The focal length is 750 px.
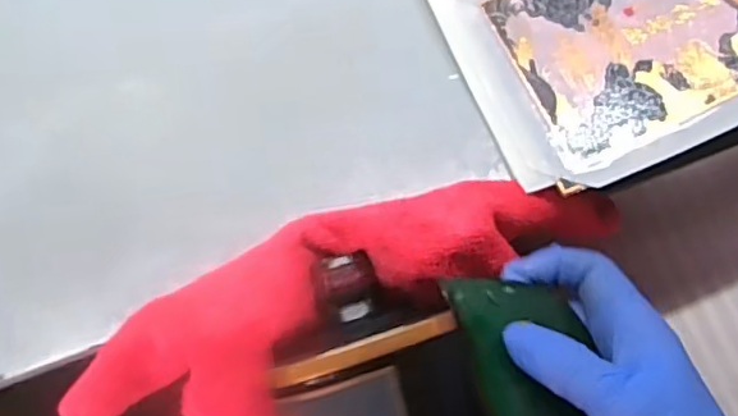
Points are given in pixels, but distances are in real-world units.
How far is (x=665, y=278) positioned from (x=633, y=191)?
57 mm

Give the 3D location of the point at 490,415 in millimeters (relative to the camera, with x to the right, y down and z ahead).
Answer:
(47, 79, 280)

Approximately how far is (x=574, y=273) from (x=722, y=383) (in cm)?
15.6

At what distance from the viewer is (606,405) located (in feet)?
0.86

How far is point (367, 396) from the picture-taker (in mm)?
264

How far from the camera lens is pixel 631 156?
1.047 ft

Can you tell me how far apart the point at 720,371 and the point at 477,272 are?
0.19 m

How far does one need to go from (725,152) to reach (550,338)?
9.28 inches

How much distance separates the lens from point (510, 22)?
35.3 cm

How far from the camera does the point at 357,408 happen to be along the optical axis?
0.863ft

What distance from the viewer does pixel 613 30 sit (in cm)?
34.8

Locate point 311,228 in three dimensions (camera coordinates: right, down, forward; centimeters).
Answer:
(-2.2, 0.9, 31.3)

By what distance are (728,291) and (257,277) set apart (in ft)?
0.91

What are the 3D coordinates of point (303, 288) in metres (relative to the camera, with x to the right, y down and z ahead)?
(-0.024, 0.032, 0.302)

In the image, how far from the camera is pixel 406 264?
0.30 metres

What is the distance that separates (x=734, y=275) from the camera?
16.43 inches

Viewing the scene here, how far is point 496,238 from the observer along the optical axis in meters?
0.30
